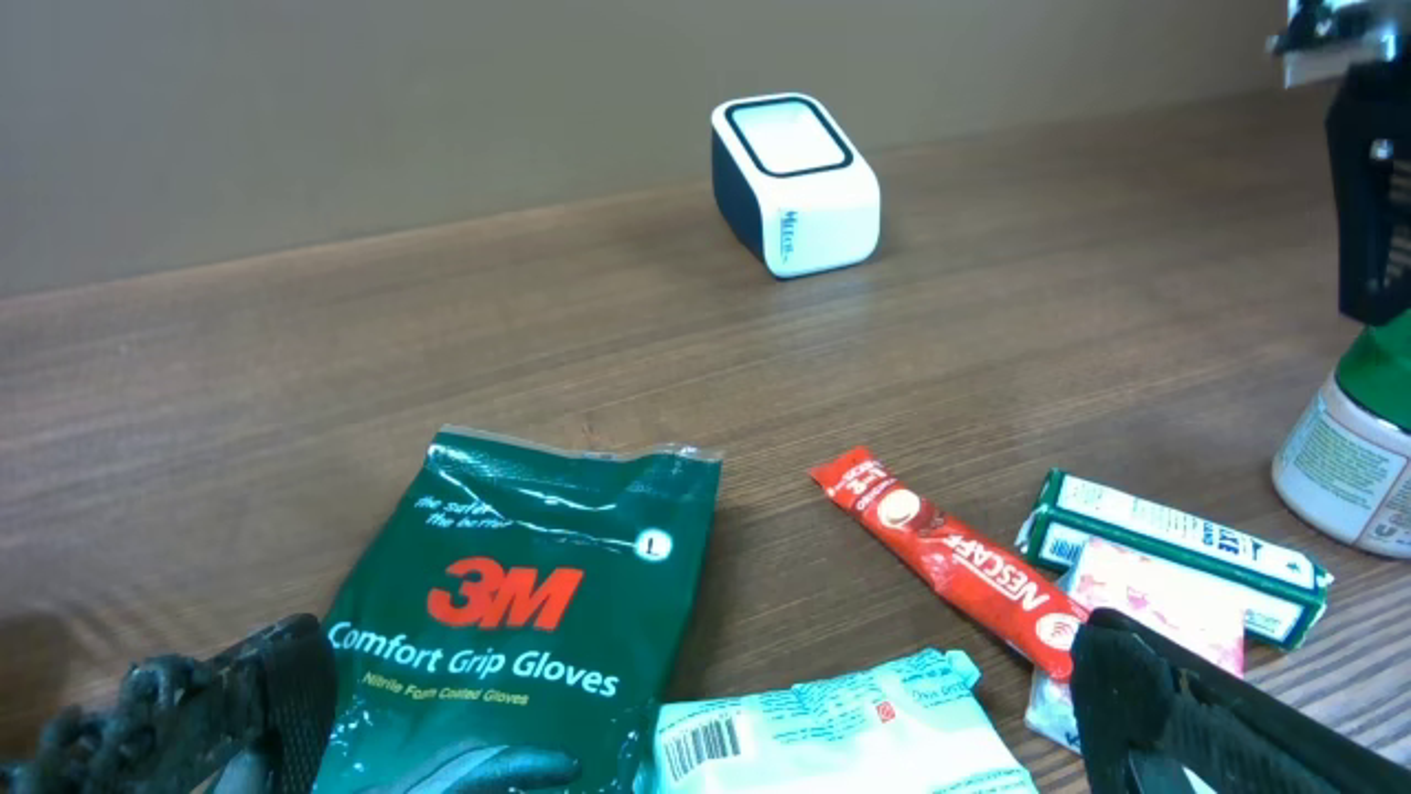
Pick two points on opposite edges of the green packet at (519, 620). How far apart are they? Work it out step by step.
True span ≈ 13.2 cm
Opposite edges: (332, 606), (682, 633)
Span in pixels = √((682 − 332)² + (633 − 606)²) = 351 px
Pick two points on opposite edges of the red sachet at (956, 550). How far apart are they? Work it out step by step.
True span ≈ 2.7 cm
Opposite edges: (932, 585), (972, 529)
Span in pixels = √((972 − 932)² + (585 − 529)²) = 69 px
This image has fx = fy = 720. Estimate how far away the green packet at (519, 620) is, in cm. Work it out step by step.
Distance from the camera = focal length × true span / span in pixels = 720 × 13.2 / 351 = 27.1 cm
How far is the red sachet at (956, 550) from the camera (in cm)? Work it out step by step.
Distance from the camera = focal length × true span / span in pixels = 720 × 2.7 / 69 = 28.2 cm
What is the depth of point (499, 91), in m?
0.532
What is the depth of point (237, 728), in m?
0.074
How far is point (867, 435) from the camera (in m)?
0.361
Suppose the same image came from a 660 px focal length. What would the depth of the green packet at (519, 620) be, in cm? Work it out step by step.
Distance from the camera = focal length × true span / span in pixels = 660 × 13.2 / 351 = 24.8 cm
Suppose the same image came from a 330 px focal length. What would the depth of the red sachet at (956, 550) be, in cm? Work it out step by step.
Distance from the camera = focal length × true span / span in pixels = 330 × 2.7 / 69 = 12.9 cm
